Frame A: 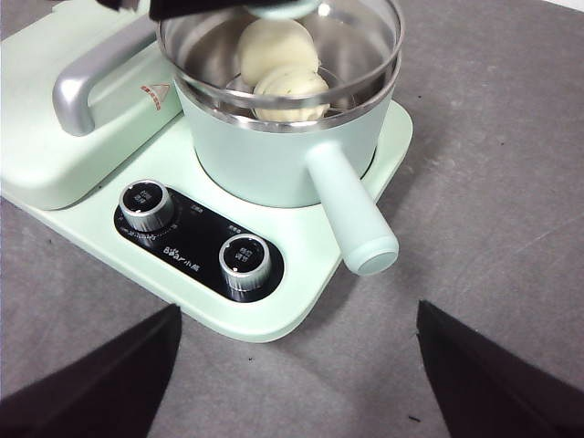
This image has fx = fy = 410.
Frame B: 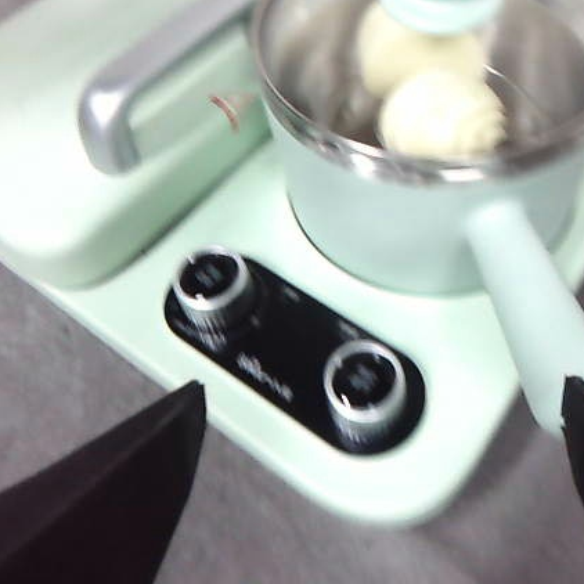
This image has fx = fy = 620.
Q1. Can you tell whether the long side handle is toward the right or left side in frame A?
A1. left

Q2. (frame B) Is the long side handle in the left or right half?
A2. right

